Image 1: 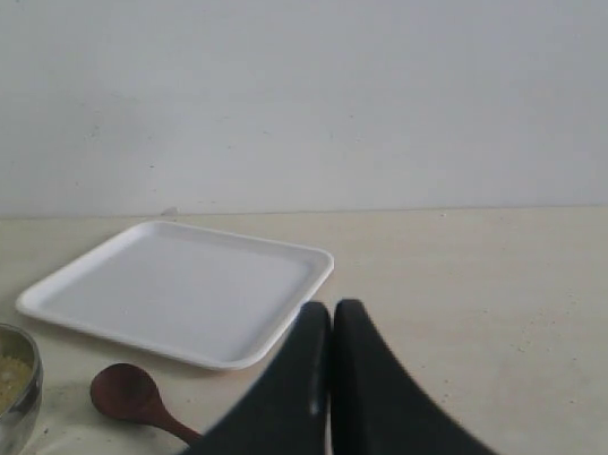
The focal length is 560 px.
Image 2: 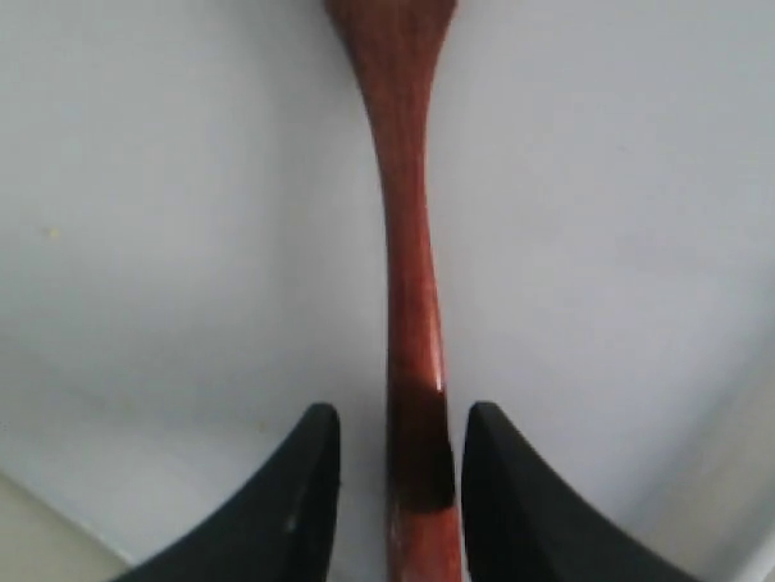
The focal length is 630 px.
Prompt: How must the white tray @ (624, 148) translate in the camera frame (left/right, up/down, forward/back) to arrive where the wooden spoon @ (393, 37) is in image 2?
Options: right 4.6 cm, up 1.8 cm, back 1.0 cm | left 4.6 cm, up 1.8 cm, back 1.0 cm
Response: left 4.6 cm, up 1.8 cm, back 1.0 cm

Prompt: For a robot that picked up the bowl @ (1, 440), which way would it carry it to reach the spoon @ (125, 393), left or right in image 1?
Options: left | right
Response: right

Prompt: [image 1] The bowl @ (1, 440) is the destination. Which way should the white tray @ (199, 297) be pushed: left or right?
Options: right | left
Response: left

